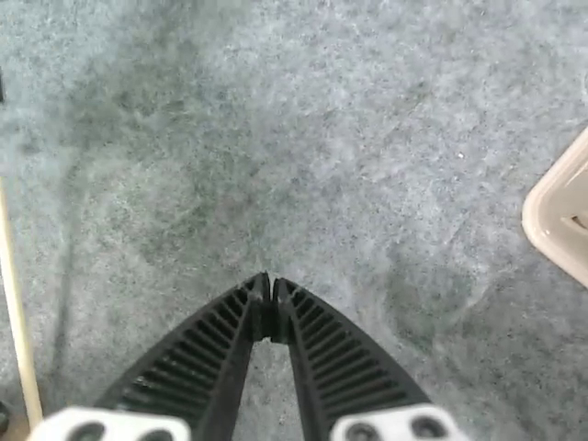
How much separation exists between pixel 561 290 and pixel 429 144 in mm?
83

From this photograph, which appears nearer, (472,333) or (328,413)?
(328,413)

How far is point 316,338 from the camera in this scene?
0.104 metres

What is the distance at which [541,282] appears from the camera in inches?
6.97

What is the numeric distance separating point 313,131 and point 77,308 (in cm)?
14.6

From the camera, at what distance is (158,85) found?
22.2 centimetres

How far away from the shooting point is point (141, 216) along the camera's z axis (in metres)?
0.212

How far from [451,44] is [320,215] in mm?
104

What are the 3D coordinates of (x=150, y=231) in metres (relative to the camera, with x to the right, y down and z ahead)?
(-0.070, 0.007, 0.210)

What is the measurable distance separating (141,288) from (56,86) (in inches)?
4.89

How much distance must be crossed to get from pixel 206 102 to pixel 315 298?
137 mm

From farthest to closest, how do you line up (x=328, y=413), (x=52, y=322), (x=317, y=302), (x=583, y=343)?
(x=52, y=322), (x=583, y=343), (x=317, y=302), (x=328, y=413)

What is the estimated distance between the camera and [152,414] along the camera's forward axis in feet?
0.248

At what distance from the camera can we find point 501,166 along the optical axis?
0.188m

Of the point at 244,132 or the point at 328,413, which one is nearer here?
the point at 328,413

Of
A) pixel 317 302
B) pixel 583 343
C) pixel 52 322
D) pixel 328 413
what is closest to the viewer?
pixel 328 413

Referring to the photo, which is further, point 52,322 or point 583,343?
point 52,322

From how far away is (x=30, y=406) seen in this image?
0.200 metres

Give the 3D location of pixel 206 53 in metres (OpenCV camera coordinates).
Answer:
(-0.044, -0.086, 0.221)

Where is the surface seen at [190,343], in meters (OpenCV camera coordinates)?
(-0.023, 0.029, 0.097)

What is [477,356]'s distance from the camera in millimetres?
176

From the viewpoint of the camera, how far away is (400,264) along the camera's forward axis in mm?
188

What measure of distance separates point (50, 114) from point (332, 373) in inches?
8.52
